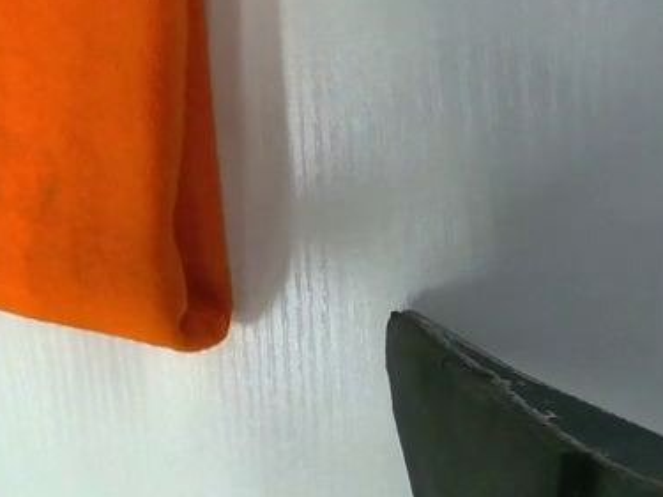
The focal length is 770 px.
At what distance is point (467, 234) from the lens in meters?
0.14

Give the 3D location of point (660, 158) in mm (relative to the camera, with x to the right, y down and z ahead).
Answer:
(50, -14, 128)

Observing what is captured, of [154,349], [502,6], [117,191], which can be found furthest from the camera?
[154,349]

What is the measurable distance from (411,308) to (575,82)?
0.05 m

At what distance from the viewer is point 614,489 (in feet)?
0.26

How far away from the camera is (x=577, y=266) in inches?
5.44

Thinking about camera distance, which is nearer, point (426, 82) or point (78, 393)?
point (426, 82)

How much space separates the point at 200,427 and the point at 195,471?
0.52 inches

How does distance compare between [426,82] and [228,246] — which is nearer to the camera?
[426,82]

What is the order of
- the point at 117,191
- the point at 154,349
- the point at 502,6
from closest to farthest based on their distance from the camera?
the point at 502,6
the point at 117,191
the point at 154,349

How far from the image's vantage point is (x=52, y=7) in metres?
0.16

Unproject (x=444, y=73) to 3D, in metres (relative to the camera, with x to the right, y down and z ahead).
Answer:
(0.019, -0.031, 0.139)

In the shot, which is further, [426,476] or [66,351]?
[66,351]

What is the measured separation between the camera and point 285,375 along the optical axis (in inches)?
6.74

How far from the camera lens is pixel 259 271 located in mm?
167

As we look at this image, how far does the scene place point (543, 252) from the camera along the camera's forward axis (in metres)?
0.14

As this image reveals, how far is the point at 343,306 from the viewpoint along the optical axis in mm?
160

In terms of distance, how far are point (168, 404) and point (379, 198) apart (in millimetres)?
80

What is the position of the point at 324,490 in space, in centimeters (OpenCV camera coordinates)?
(-0.2, 5.4, 17.4)

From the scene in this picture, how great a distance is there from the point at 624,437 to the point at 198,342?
9.6 cm

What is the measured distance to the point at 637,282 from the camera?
5.30 inches

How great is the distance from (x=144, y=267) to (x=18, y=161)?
45 mm

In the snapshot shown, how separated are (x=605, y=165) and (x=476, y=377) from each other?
0.04 m
